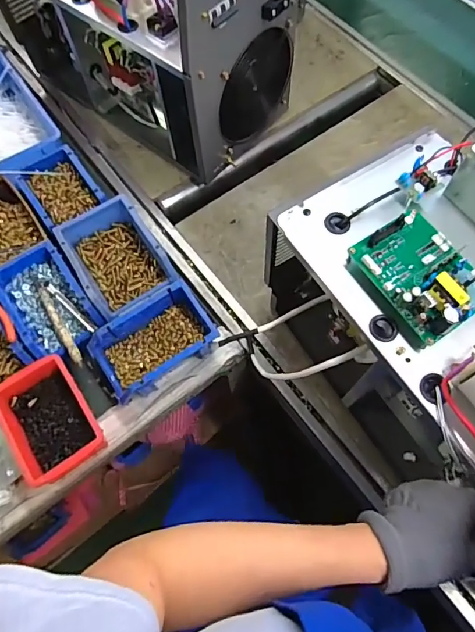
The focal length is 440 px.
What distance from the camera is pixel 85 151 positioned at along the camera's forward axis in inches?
34.61

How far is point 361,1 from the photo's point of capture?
1.037 m

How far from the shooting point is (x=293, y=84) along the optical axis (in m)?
0.905

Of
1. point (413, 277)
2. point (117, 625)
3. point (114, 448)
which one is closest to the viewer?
point (117, 625)

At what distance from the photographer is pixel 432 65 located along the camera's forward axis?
3.041 ft

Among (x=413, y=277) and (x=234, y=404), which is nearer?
(x=413, y=277)

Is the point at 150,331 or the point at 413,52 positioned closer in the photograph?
the point at 150,331

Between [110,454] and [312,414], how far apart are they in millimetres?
289

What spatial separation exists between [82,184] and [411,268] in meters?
0.559

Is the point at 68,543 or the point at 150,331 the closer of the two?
the point at 150,331

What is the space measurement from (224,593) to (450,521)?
198mm

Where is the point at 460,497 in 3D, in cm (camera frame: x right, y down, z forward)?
(20.2, 16.2, 40.5)

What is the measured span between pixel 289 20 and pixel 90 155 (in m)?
0.451

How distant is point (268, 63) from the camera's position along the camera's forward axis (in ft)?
2.358

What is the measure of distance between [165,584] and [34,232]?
1.908 ft

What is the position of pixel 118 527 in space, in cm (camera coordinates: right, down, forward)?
(-23.5, 42.0, 96.4)

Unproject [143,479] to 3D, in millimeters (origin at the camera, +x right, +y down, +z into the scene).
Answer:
(-191, 333, 979)

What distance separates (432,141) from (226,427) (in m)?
0.810

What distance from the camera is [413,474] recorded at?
61.7 centimetres

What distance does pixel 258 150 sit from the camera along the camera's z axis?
0.871m

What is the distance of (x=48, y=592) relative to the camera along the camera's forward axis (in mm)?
270

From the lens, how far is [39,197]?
2.426 feet

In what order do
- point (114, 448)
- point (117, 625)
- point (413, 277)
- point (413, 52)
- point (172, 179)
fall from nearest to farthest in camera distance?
point (117, 625)
point (413, 277)
point (114, 448)
point (172, 179)
point (413, 52)
